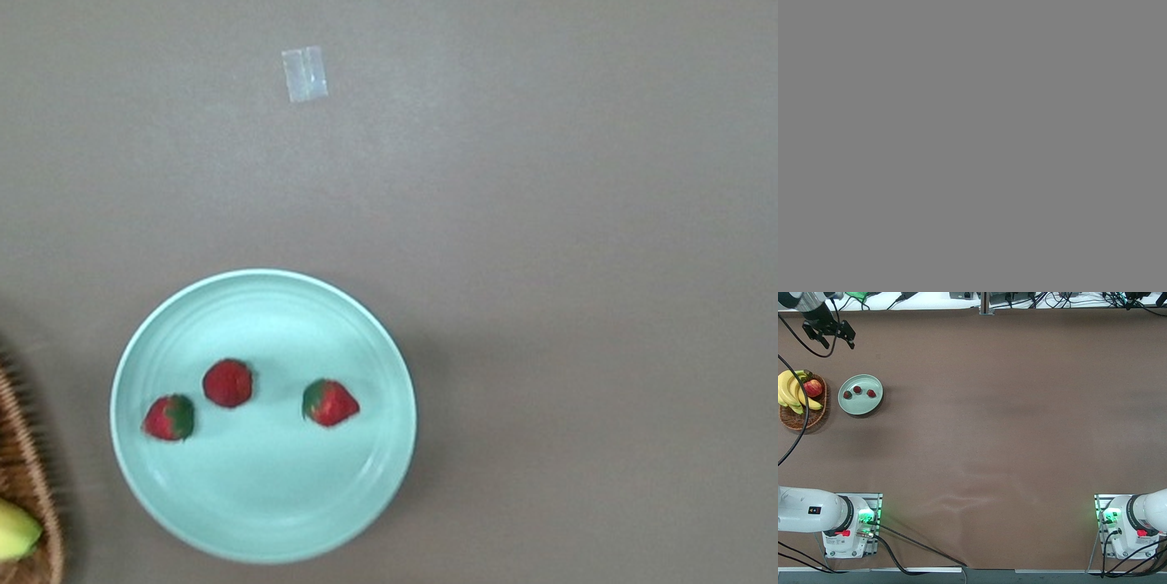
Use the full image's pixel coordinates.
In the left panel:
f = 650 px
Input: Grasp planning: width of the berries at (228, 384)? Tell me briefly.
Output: Best guess: 3.1 cm.
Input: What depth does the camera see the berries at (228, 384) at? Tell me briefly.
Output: Roughly 41.1 cm from the viewpoint.
